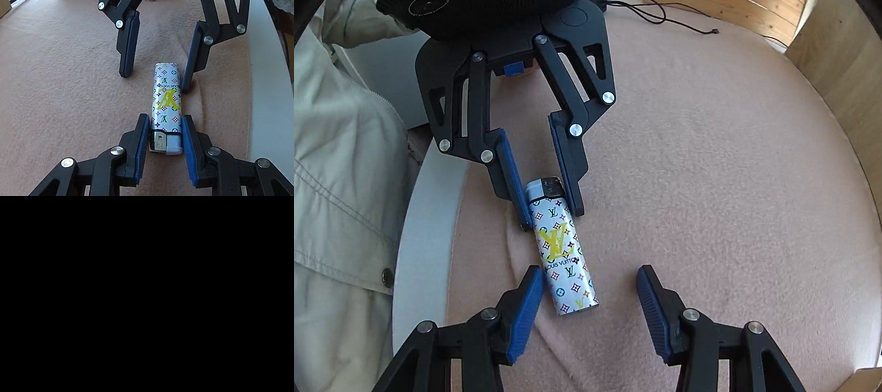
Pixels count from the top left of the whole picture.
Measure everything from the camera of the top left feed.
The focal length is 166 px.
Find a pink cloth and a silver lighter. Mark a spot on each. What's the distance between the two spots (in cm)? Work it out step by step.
Pink cloth: at (43, 80), depth ≈ 14.8 cm
Silver lighter: at (166, 105), depth ≈ 12.9 cm
Gap in the image plane ≈ 13.7 cm
Depth gap = 14.8 - 12.9 = 1.9 cm
Straight-line distance = √(gap in the image plane² + depth gap²) = √(13.7² + 1.9²) = 13.8 cm
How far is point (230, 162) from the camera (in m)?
0.064
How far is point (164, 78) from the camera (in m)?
0.145
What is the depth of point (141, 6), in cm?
24.4
